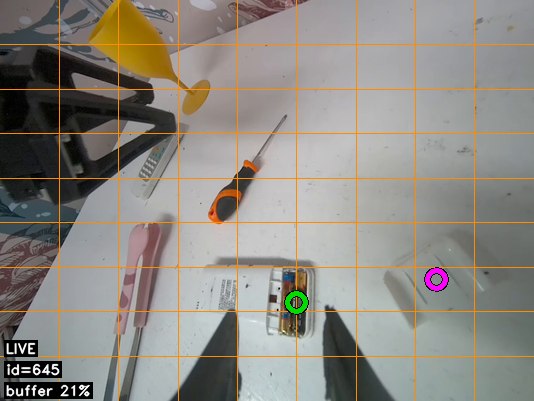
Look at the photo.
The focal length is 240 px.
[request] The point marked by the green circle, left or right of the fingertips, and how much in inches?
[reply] 0.6 inches to the right, approximately.
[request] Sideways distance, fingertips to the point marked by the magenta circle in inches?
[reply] 4.3 inches to the right to line up with the point marked by the magenta circle.
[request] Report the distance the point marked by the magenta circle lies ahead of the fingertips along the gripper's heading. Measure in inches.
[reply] 2.3 inches.
